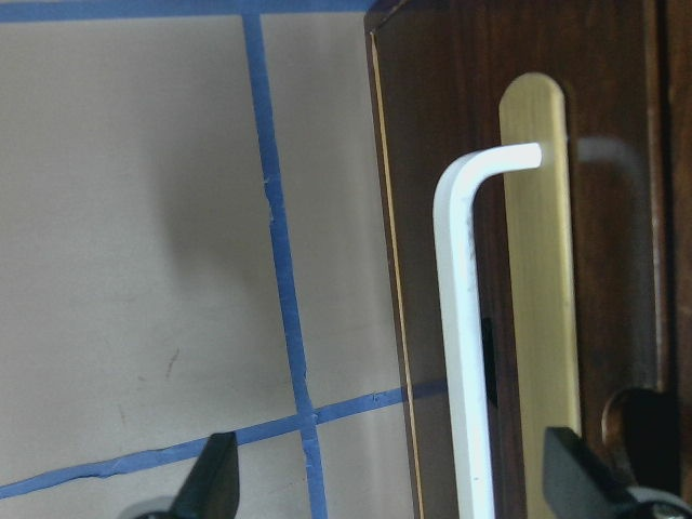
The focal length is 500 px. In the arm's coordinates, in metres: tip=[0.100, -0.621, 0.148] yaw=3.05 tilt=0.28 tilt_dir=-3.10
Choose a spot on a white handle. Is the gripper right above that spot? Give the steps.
White handle: at (462, 178)
Where the gripper would land: (305, 341)
Error right in the image ≈ 0.019 m
Error up in the image ≈ 0.082 m
Image right, in the arm's axes = (cos(yaw), sin(yaw)) = (cos(3.05), sin(3.05)) = (-0.996, 0.091)
Image up, in the arm's axes = (-sin(yaw), cos(yaw)) = (-0.091, -0.996)
Move = error right × image right + error up × image up = 0.019 × (-0.996, 0.091) + 0.082 × (-0.091, -0.996) = (-0.026, -0.080) m
Goal = tip + move = (0.100, -0.621) + (-0.026, -0.080) = (0.074, -0.701) m
Length of the move = √((-0.026)² + (-0.080)²) = 0.084 m
Lined up (within 0.02 m)? 0.084 ≥ 0.02, so no
